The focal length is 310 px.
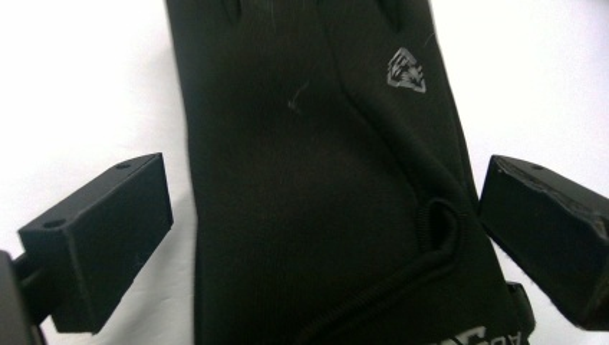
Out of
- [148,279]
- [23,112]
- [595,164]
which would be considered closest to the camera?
[148,279]

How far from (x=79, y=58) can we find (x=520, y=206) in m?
0.154

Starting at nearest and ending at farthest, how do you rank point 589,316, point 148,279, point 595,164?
1. point 589,316
2. point 148,279
3. point 595,164

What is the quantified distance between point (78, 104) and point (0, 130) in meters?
0.025

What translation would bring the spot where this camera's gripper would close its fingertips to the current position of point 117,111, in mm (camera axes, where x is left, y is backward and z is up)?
(75, -9, 18)

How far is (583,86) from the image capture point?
0.153 metres

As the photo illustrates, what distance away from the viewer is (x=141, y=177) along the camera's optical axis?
0.071 m

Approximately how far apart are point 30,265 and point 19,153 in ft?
0.254

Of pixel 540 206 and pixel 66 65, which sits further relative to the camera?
pixel 66 65

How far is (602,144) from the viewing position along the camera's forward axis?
144 millimetres

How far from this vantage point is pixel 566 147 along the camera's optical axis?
0.137 m

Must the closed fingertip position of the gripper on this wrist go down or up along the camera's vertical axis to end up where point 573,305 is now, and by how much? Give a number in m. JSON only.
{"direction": "down", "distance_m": 0.030}

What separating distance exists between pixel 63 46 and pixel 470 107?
17.0cm

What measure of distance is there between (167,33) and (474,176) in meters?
0.136

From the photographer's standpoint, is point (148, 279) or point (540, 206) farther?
point (148, 279)

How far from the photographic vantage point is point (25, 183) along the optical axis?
0.104 metres

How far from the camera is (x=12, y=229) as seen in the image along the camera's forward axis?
100 millimetres

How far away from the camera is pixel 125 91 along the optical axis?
0.391 feet

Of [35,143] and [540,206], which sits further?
[35,143]

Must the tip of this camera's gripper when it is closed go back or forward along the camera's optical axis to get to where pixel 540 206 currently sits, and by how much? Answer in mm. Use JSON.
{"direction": "back", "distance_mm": 43}

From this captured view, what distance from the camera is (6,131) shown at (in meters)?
0.108

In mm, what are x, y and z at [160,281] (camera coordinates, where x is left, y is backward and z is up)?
(42, -90, -31)

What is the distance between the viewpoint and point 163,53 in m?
0.124

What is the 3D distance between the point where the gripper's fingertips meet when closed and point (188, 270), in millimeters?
54

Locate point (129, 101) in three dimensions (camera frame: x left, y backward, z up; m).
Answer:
(0.067, -0.118, 0.027)

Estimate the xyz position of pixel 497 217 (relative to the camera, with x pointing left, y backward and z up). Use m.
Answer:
(-0.048, -0.077, -0.011)

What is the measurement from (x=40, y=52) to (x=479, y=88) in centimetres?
18.3
